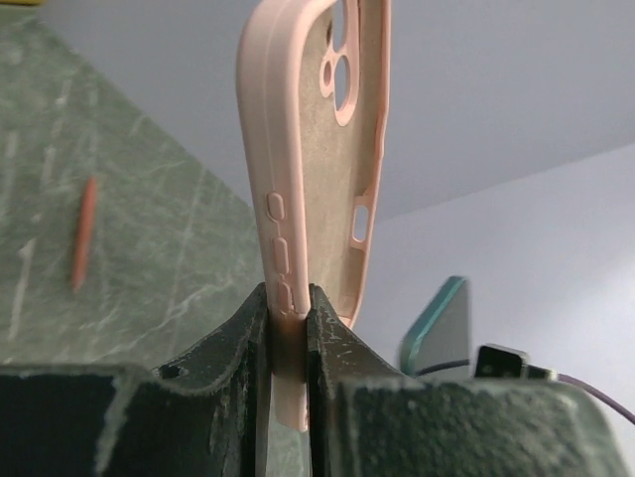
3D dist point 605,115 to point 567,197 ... 6.7 in
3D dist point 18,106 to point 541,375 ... 22.4 in
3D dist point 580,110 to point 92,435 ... 36.1 in
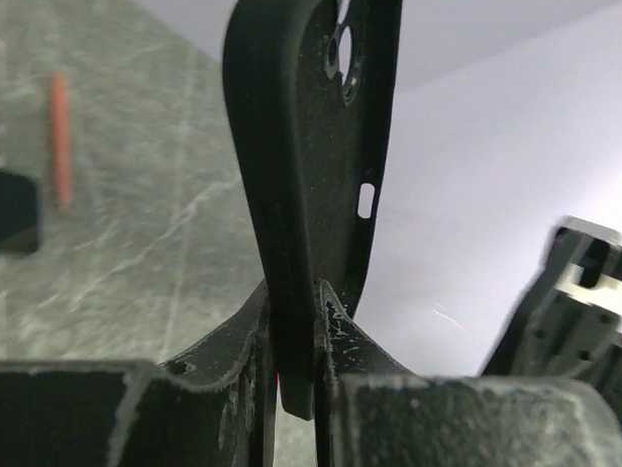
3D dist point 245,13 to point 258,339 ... 2.5 in
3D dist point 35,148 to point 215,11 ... 13.6 in
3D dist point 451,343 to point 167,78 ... 25.7 in
